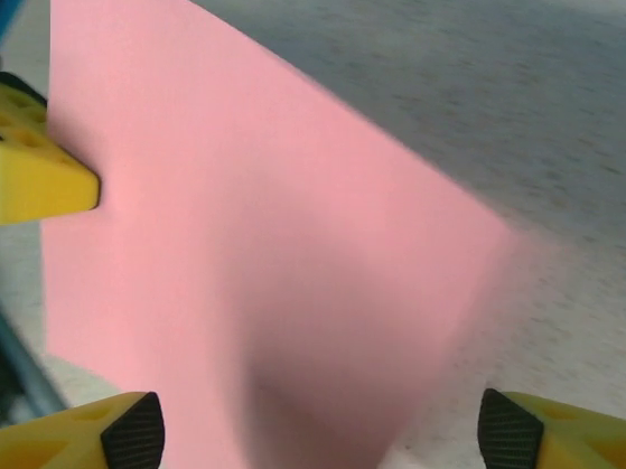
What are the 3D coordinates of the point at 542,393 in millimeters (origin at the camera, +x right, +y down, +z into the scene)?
(120, 83, 224)

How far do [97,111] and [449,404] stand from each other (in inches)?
8.92

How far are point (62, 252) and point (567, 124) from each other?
10.78 inches

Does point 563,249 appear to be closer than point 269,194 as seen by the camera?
No

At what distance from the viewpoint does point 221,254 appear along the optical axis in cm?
16.0

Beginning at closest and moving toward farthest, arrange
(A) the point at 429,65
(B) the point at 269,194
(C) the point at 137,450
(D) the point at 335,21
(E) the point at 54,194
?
1. (C) the point at 137,450
2. (B) the point at 269,194
3. (E) the point at 54,194
4. (A) the point at 429,65
5. (D) the point at 335,21

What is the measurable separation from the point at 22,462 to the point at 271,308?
88 mm

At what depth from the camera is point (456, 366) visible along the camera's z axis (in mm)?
244

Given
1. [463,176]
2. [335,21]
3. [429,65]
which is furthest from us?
[335,21]

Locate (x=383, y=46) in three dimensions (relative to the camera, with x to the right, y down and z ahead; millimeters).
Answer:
(49, -131, 309)

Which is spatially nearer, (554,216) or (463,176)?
(554,216)

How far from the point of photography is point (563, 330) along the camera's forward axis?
8.88 inches

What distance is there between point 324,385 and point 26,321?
0.38 meters

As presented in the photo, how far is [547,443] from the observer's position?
0.07m

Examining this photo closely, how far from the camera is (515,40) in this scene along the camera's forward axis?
270mm

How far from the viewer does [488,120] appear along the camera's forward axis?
10.50 inches

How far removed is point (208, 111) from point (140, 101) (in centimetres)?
3.2

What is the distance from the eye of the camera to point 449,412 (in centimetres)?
24.0

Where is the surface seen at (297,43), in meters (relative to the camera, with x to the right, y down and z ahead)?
(-0.012, -0.147, 0.342)

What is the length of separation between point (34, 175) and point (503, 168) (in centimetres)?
23.6

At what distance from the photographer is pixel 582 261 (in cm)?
22.9

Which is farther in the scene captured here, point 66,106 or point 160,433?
point 66,106

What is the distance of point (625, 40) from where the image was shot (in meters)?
0.24
